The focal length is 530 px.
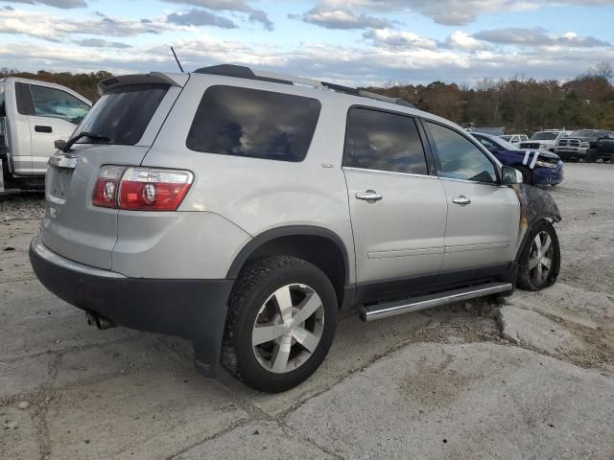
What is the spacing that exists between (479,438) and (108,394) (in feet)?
6.90

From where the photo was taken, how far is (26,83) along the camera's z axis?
28.4 ft

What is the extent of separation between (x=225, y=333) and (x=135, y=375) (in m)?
0.86

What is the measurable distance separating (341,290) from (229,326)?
883mm

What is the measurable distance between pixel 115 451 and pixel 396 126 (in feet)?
9.10

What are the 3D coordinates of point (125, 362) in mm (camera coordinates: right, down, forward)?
(-1214, 887, 3557)

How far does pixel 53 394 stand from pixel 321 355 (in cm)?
159

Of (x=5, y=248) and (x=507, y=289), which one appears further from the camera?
(x=5, y=248)

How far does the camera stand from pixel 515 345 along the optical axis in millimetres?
4062

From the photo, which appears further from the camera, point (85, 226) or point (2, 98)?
point (2, 98)

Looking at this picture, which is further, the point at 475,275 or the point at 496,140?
the point at 496,140

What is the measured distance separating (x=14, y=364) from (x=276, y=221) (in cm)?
199

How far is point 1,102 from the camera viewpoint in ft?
28.1

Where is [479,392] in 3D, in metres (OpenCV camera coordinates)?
(1.07, 1.01, 3.30)

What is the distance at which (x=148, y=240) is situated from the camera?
2.67 m

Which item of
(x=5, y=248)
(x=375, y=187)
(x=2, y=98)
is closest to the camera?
(x=375, y=187)

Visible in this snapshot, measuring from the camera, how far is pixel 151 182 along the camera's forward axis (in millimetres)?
2688

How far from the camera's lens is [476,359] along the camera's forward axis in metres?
3.77

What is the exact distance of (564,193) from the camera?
1407 centimetres

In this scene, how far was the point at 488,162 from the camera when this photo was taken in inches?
184

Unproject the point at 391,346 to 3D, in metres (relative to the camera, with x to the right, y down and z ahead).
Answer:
(0.64, 0.88, 4.00)

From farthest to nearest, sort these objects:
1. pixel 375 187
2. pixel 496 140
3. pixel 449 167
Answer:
1. pixel 496 140
2. pixel 449 167
3. pixel 375 187

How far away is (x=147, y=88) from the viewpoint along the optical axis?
3.12 metres
